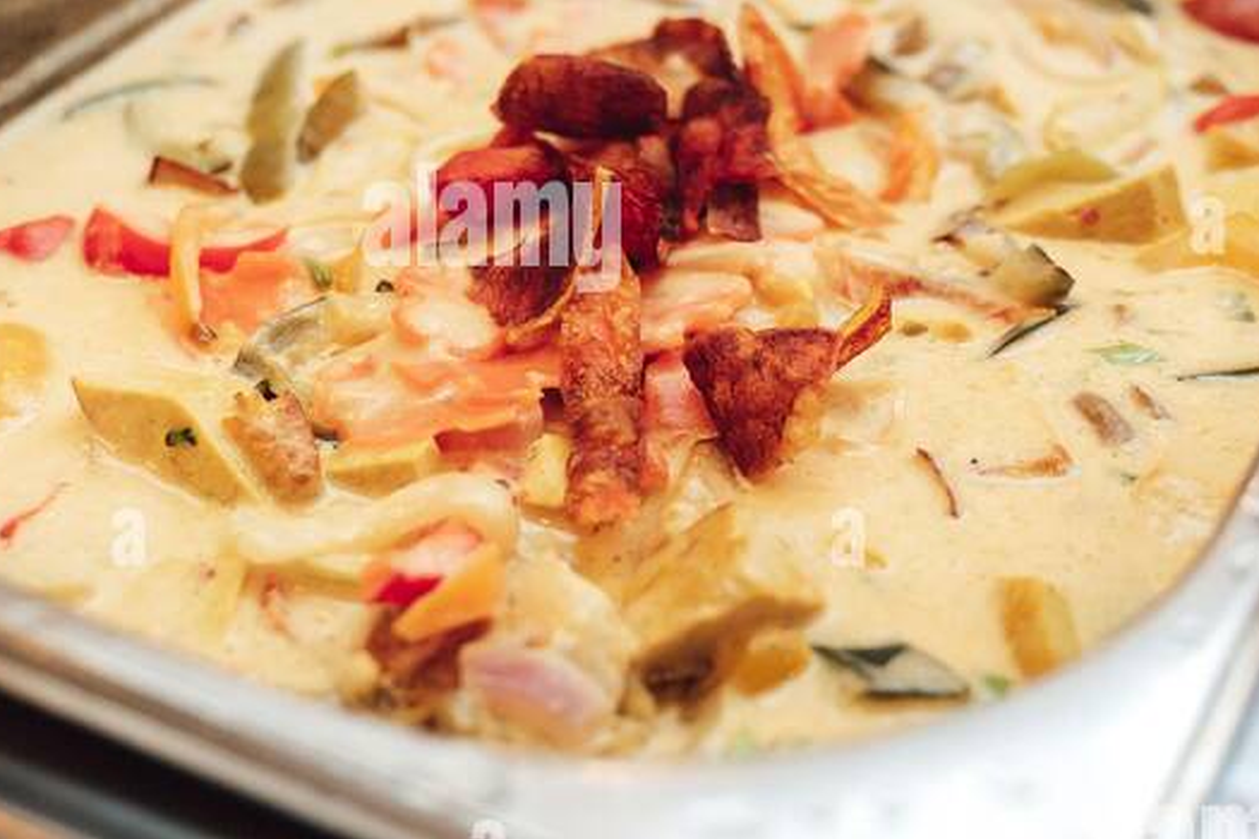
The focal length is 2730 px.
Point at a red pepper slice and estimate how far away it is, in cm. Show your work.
Location: (152, 250)
Edges: (82, 243), (281, 243)
Apparent span = 281 − 82 = 199 px
Real span ≈ 3.4 cm
Distance = focal length × real span / apparent span = 2730 × 3.4 / 199 = 46.6 cm
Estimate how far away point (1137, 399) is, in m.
0.427
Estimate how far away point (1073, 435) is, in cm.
42.0
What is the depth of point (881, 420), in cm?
42.5
